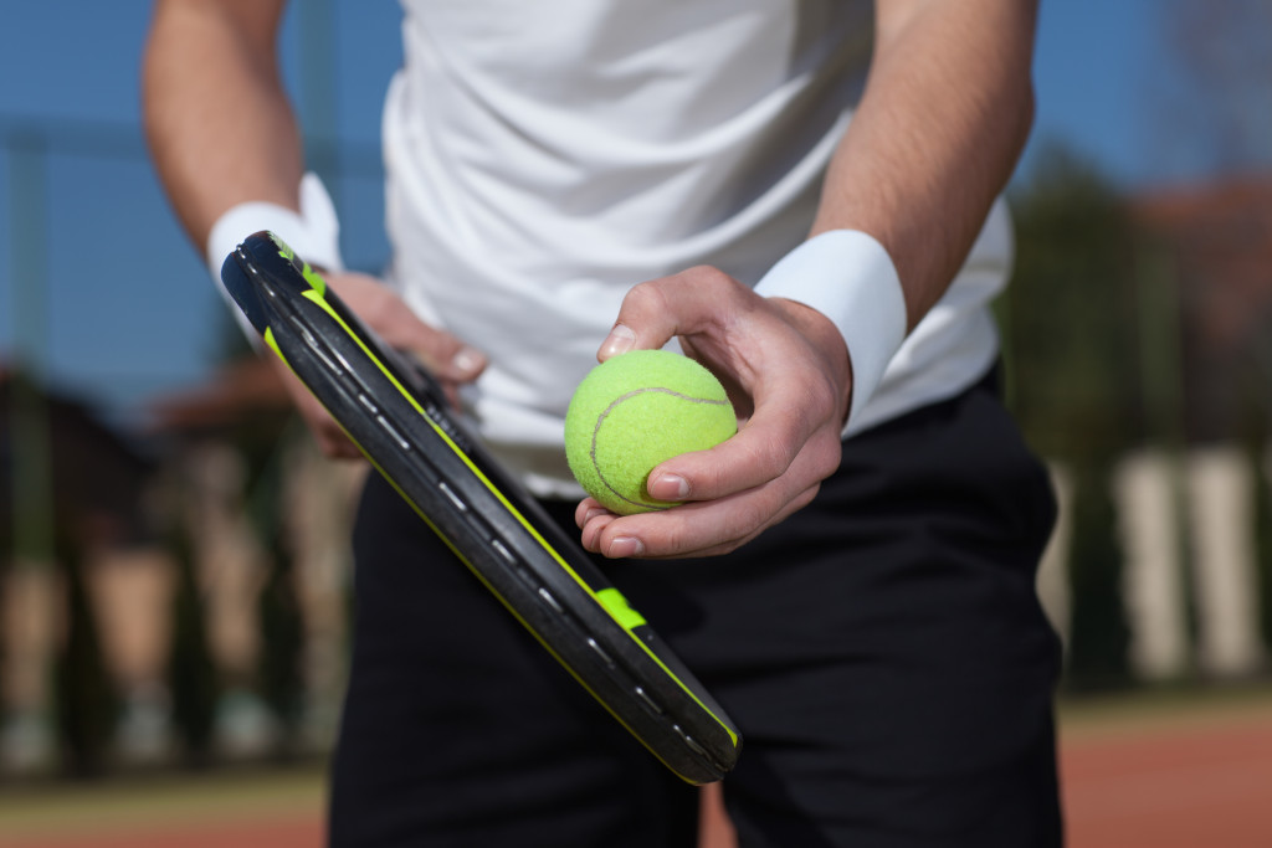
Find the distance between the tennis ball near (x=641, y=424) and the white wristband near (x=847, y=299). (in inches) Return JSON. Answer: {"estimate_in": 3.8}
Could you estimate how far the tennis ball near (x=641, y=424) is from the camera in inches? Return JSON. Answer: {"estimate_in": 32.8}
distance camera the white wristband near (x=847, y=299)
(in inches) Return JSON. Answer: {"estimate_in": 32.4}
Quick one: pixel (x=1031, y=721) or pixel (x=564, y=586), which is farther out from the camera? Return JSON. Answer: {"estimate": "pixel (x=1031, y=721)"}
